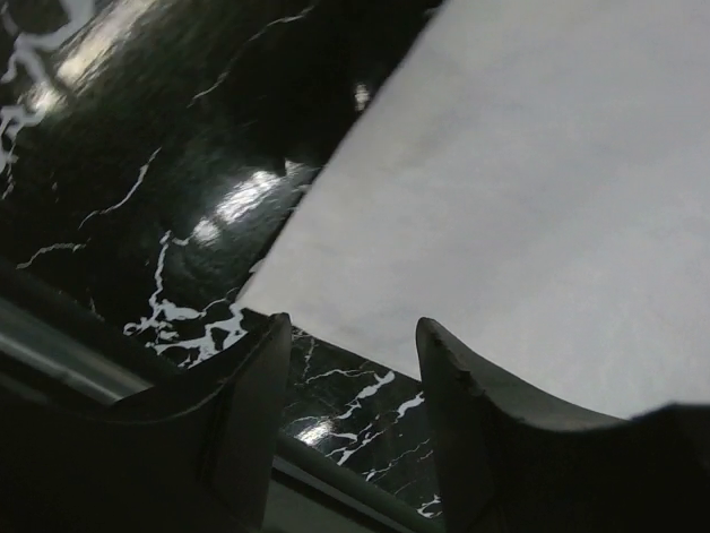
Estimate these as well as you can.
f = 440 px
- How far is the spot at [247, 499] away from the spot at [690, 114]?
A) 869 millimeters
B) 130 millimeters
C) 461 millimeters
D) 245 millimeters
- D
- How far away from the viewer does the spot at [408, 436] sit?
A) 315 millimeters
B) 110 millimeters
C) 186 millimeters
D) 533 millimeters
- A
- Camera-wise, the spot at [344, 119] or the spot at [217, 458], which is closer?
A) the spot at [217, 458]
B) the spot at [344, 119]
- A
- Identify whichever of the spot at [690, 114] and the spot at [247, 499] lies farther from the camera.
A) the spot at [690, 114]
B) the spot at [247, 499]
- A
